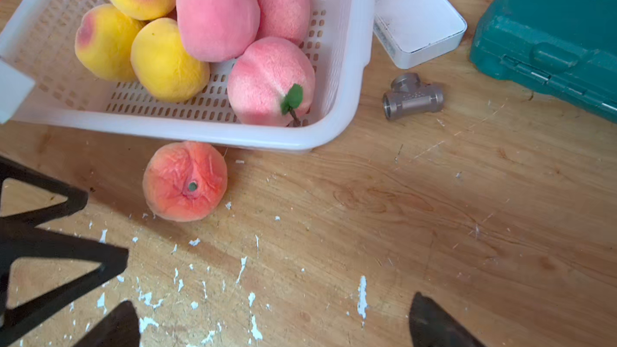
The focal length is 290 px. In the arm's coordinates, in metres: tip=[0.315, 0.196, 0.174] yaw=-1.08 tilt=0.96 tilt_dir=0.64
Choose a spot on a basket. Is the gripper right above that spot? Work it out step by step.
Basket: at (119, 125)
Going straight down, the gripper lands at: (317, 312)
Offset right in the image: about -0.130 m
Offset up in the image: about 0.114 m
Image right, in the arm's axes = (cos(yaw), sin(yaw)) = (cos(-1.08), sin(-1.08)) = (0.471, -0.882)
Image up, in the arm's axes = (-sin(yaw), cos(yaw)) = (0.882, 0.471)
Move = offset right * image right + offset up * image up = -0.130 * (0.471, -0.882) + 0.114 * (0.882, 0.471) = (0.039, 0.168) m
Goal = tip + move = (0.315, 0.196) + (0.039, 0.168) = (0.354, 0.364) m
Length of the move = sqrt(0.039^2 + 0.168^2) = 0.172 m
Lined up (within 0.02 m)? 0.172 >= 0.02, so no
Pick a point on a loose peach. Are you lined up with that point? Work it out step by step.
Loose peach: at (185, 181)
Going straight down, the gripper lands at: (317, 312)
Offset right in the image: about -0.097 m
Offset up in the image: about 0.087 m
Image right, in the arm's axes = (cos(yaw), sin(yaw)) = (cos(-1.08), sin(-1.08)) = (0.471, -0.882)
Image up, in the arm's axes = (-sin(yaw), cos(yaw)) = (0.882, 0.471)
Move = offset right * image right + offset up * image up = -0.097 * (0.471, -0.882) + 0.087 * (0.882, 0.471) = (0.031, 0.127) m
Goal = tip + move = (0.315, 0.196) + (0.031, 0.127) = (0.346, 0.323) m
Length of the move = sqrt(0.031^2 + 0.127^2) = 0.131 m
Lined up (within 0.02 m)? 0.131 >= 0.02, so no
